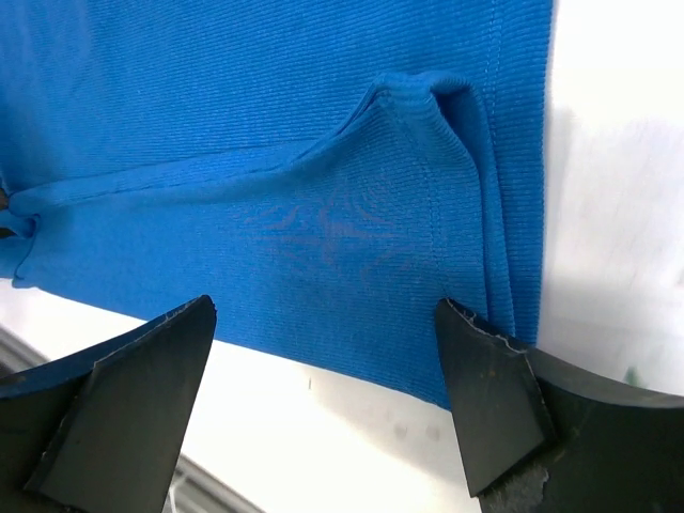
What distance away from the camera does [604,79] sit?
0.351ft

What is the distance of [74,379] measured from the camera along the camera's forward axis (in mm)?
75

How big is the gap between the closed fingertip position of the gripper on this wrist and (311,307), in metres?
0.03

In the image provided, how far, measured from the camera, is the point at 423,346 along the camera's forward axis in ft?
0.51

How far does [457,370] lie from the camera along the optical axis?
0.12 meters

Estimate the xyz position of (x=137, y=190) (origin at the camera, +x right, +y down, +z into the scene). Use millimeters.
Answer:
(-110, -39, 224)

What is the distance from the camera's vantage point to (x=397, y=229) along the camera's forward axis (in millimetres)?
150

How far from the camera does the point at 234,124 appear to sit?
18.1cm

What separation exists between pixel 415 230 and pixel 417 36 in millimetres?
61

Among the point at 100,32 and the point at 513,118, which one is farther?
the point at 100,32

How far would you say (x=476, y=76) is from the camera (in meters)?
0.12

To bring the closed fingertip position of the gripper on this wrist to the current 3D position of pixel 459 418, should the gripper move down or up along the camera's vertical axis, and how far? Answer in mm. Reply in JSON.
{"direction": "down", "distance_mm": 29}

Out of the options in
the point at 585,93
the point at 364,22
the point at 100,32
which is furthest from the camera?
the point at 100,32

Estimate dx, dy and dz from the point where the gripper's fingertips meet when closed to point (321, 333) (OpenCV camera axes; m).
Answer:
(-0.003, 0.014, 0.033)

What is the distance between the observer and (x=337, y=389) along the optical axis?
18.7 cm

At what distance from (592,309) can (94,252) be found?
28.4 cm

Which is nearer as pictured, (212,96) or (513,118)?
(513,118)

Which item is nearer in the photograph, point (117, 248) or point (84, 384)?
point (84, 384)

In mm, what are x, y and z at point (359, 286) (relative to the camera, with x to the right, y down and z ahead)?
(7, 9, 165)

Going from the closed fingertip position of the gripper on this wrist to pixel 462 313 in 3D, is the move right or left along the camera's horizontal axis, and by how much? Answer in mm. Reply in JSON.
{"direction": "right", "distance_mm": 42}

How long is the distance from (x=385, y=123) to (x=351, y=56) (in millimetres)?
27

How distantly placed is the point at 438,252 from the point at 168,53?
0.15 meters

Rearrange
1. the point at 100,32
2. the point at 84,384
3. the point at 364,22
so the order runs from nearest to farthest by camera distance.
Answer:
the point at 84,384
the point at 364,22
the point at 100,32

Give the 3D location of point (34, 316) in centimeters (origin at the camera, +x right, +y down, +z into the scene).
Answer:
(-27.3, 4.8, 36.7)

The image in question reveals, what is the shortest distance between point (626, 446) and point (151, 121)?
0.747 feet

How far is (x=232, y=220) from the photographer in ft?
0.64

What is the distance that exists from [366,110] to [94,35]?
17.3cm
